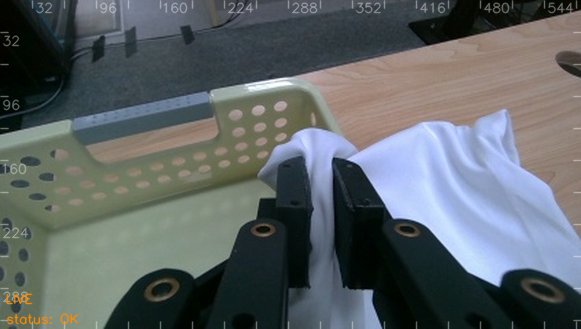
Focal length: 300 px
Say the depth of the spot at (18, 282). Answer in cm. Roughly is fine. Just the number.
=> 18
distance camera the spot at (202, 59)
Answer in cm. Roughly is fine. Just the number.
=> 132
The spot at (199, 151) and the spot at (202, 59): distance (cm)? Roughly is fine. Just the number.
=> 124
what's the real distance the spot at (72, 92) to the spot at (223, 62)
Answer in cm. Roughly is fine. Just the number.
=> 62
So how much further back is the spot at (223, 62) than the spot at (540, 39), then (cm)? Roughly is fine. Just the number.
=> 94
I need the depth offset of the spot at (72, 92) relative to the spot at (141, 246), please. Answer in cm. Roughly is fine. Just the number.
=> 98
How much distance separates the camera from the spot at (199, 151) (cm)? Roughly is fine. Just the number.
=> 21
